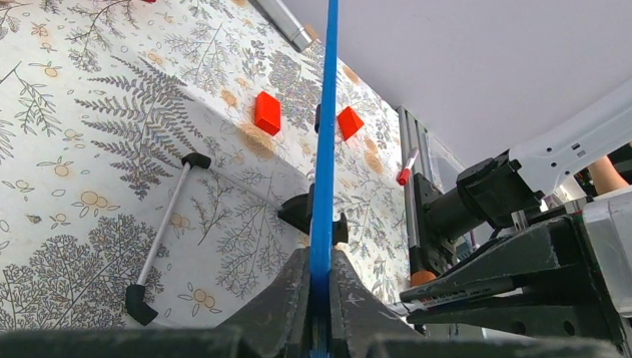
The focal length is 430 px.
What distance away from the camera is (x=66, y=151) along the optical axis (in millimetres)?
289

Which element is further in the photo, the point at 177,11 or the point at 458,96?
the point at 458,96

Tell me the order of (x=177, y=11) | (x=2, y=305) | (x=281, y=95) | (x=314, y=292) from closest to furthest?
(x=314, y=292)
(x=2, y=305)
(x=177, y=11)
(x=281, y=95)

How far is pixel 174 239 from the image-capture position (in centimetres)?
30.6

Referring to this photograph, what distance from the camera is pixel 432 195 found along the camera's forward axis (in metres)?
0.659

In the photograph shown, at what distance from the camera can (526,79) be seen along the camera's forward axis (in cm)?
80.0

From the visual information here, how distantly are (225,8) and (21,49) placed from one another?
309 millimetres

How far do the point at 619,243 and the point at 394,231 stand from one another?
0.401 m

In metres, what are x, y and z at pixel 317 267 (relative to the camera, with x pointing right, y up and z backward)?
(0.000, -0.024, -0.117)

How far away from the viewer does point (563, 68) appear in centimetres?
78.1

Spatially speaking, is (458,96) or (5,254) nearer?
(5,254)

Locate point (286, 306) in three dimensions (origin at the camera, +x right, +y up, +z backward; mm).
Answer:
(-6, -27, -90)

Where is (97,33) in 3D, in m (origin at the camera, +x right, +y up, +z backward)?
(-0.188, 0.124, -0.380)

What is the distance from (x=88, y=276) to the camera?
24.9cm

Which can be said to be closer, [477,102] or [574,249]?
[574,249]

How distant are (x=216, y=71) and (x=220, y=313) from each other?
0.907 feet

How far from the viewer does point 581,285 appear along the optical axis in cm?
19.3

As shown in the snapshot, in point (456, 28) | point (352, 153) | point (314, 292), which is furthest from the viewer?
point (456, 28)

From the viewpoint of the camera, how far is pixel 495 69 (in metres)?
0.795

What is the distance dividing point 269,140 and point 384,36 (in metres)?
0.414

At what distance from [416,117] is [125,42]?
0.600 m

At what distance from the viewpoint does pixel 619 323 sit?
18.1cm

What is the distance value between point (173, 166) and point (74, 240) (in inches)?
4.16
